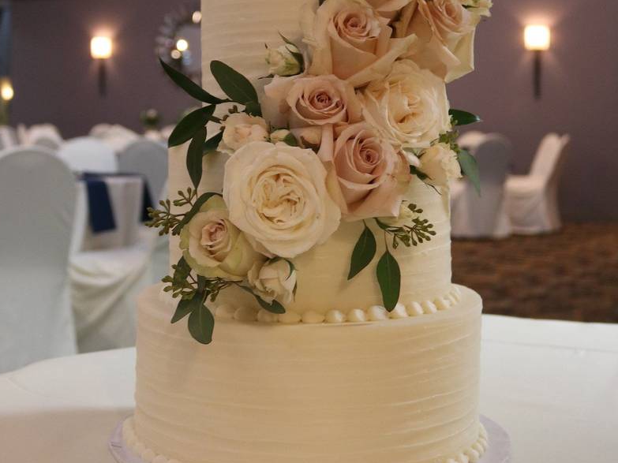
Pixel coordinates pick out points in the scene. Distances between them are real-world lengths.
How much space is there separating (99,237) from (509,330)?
287 cm

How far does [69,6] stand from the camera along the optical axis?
13.2 meters

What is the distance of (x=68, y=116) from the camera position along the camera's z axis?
523 inches

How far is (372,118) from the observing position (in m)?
0.82

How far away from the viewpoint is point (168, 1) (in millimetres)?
12525

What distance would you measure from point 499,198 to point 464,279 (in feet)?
9.85

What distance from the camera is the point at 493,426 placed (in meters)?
1.05

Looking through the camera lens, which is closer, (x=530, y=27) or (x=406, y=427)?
(x=406, y=427)

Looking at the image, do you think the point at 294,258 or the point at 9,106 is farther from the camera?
the point at 9,106

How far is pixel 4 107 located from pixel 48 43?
1.94 meters

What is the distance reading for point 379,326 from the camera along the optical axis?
0.87 metres

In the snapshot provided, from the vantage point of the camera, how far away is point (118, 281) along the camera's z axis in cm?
369

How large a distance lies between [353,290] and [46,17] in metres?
13.4

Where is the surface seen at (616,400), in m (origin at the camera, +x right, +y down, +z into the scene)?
(0.40, 0.22, 1.17)

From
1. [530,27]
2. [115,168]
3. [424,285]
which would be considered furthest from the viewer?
[530,27]

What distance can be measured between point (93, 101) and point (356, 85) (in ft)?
42.2

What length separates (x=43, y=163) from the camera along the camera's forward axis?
125 inches

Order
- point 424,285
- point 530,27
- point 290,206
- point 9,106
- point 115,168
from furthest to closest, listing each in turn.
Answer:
point 9,106, point 530,27, point 115,168, point 424,285, point 290,206

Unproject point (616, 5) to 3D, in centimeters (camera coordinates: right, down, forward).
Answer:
(356, -262, 1027)

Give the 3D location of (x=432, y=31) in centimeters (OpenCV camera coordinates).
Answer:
(12, -19, 85)

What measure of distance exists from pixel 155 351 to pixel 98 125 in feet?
41.0

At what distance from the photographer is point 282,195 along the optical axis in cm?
78

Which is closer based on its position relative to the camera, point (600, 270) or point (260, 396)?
point (260, 396)
